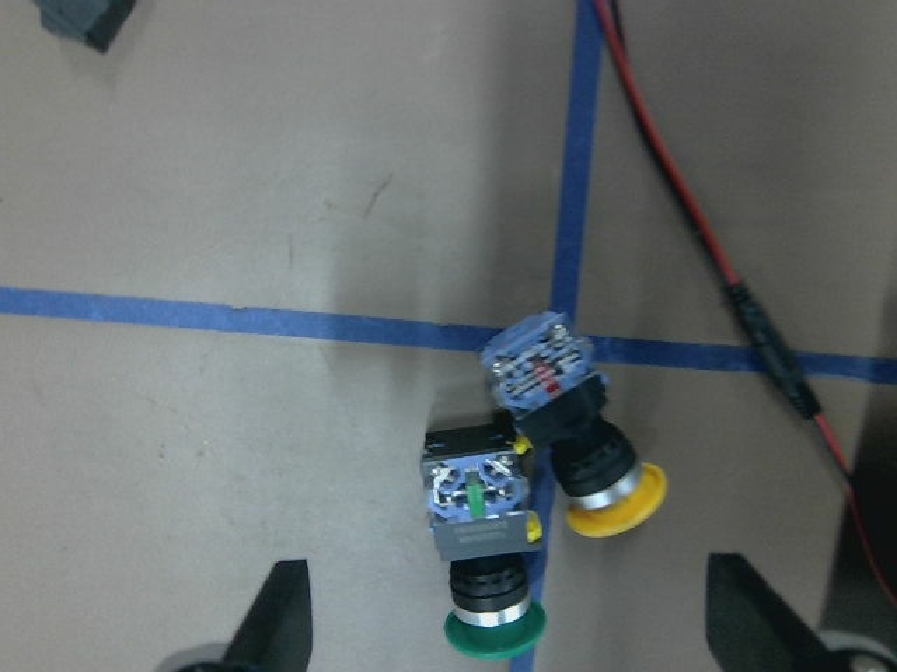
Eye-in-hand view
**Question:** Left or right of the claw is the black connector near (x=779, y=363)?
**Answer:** Right.

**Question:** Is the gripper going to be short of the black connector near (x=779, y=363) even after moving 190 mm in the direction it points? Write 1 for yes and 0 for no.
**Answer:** 0

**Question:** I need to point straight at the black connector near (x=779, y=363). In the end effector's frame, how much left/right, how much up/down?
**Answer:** Right 109 mm, up 39 mm.

